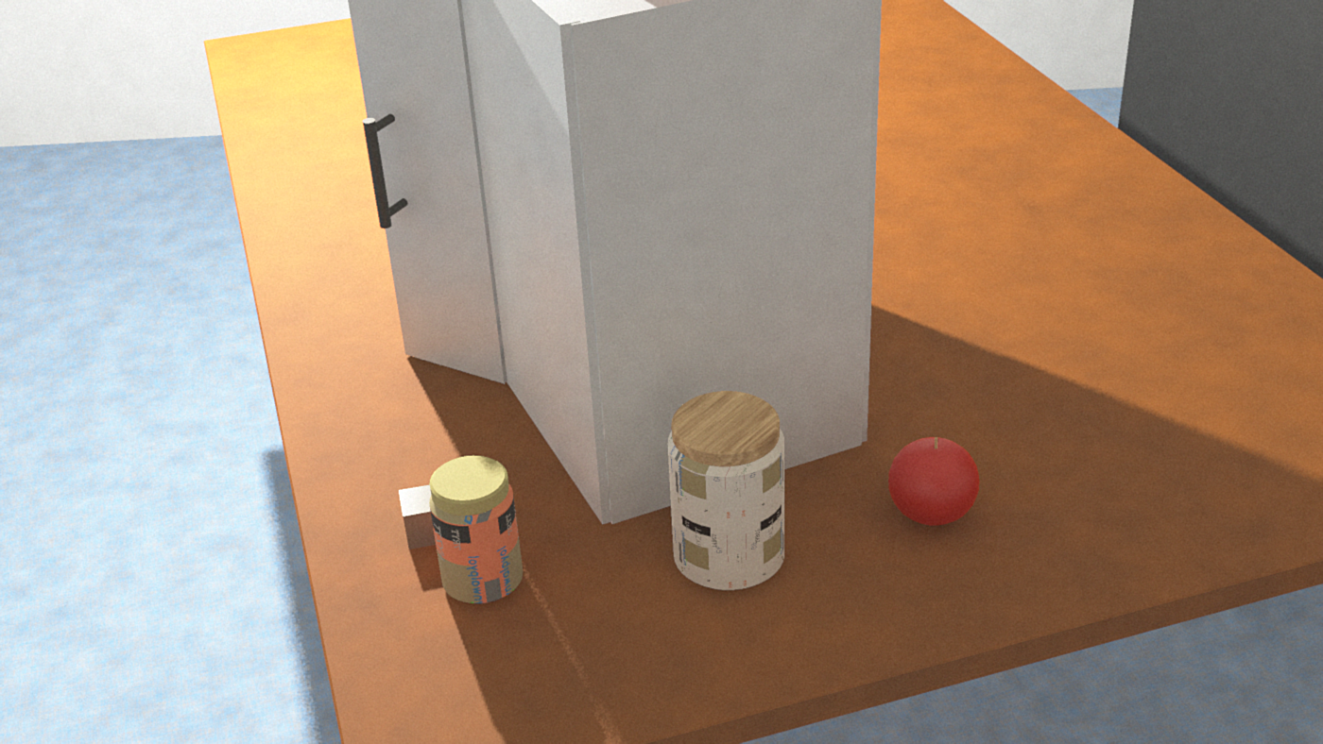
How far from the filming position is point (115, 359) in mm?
3101

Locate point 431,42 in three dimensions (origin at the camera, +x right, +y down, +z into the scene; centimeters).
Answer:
(-19.4, -27.8, 132.3)

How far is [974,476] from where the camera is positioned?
4.170 ft

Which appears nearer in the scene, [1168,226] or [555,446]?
[555,446]

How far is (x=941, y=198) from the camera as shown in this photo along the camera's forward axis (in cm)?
177.4

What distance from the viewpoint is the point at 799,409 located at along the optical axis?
1342mm

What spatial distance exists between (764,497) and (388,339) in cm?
53.6

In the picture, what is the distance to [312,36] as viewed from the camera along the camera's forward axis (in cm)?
227.9

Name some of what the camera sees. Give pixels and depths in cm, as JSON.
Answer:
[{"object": "jar", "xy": [475, 530], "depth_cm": 119.4}]

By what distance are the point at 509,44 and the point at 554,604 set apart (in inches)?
17.20

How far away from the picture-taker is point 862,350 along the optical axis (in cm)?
133.8

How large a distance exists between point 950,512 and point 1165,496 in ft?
0.65

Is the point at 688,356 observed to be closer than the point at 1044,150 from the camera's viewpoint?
Yes

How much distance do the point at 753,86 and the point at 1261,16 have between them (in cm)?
154.1

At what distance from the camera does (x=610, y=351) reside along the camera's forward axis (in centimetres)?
122.7

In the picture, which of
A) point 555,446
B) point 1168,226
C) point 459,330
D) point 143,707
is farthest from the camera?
point 143,707

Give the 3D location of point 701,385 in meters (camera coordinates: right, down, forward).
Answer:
(0.033, 0.011, 1.283)

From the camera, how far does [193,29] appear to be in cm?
380.7
